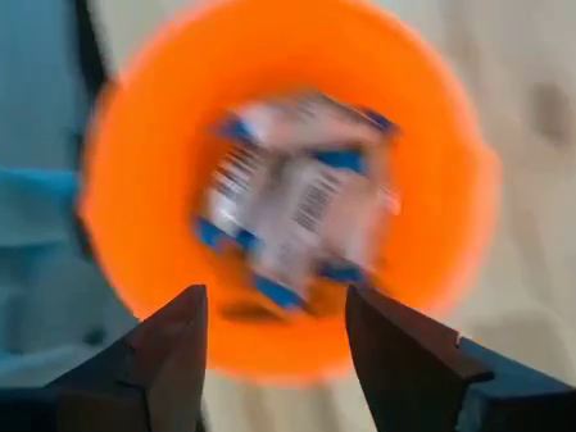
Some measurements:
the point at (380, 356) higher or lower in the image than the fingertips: Lower.
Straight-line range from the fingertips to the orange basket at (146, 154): 0.12 meters.
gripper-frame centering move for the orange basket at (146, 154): Left 0.06 meters, then up 0.02 meters.
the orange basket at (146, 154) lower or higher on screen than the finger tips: Higher.
